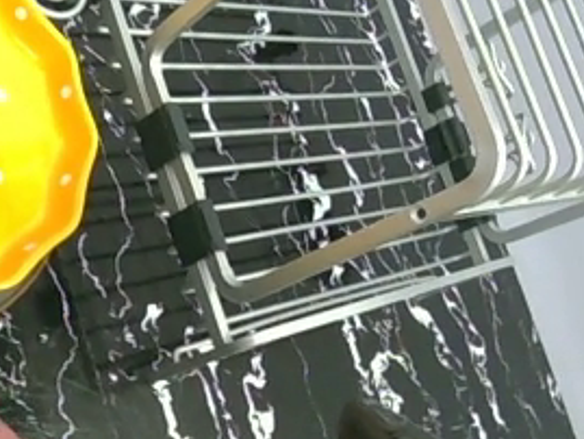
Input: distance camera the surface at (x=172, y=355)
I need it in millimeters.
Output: Approx. 515 millimeters
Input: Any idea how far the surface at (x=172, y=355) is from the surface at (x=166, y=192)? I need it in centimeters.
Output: Approx. 11.0 centimeters
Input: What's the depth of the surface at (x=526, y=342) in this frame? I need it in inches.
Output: Approx. 32.9 inches
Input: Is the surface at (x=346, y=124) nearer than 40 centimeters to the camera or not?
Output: No
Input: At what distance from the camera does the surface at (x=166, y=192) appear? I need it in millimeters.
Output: Approx. 465 millimeters
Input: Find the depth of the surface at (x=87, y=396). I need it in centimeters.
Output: Approx. 45.9 centimeters
